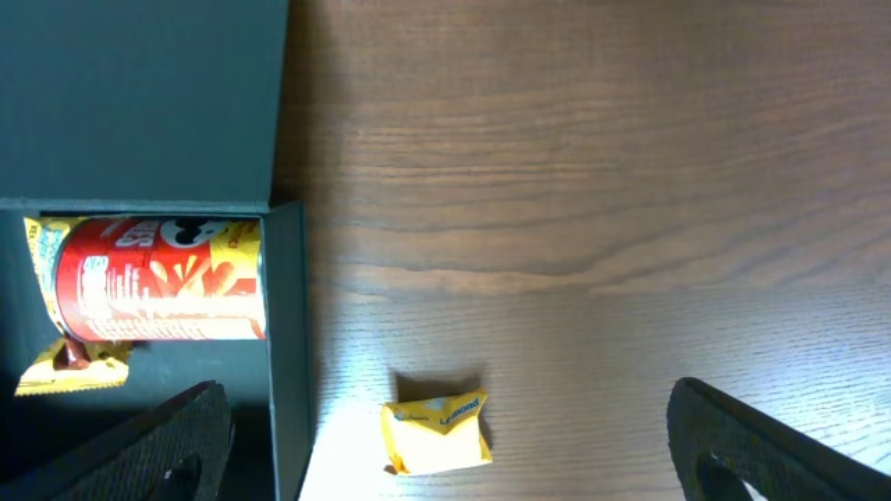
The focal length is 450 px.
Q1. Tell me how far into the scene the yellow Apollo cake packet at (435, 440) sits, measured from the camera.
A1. Around 11.6 inches.

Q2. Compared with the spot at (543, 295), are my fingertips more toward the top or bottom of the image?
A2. Bottom.

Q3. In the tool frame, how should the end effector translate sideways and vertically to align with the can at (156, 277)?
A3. 5.5 inches left, 1.3 inches down.

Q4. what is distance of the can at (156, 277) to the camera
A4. Around 8.7 inches.

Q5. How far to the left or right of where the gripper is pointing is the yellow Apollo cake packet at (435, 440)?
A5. 0.2 inches left.

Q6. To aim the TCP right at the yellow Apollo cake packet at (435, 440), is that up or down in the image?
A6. Down.

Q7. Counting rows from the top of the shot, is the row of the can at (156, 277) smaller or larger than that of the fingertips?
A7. Smaller.

